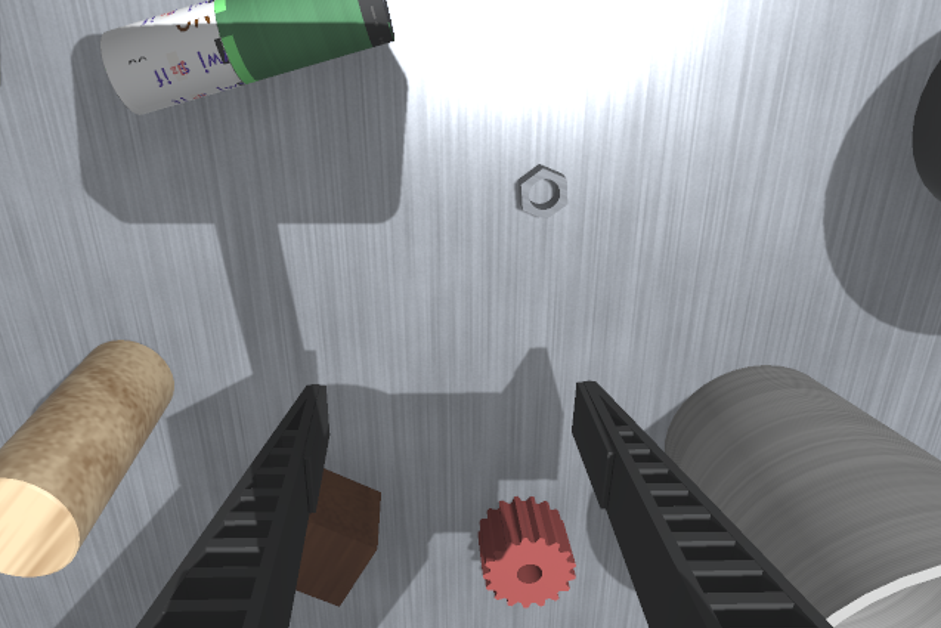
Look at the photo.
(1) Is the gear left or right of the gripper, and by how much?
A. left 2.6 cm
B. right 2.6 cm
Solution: B.
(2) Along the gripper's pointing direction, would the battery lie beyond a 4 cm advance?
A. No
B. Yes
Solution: A.
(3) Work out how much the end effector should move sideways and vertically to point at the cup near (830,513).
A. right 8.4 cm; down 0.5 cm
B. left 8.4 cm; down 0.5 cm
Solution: A.
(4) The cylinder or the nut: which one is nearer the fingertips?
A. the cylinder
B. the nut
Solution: B.
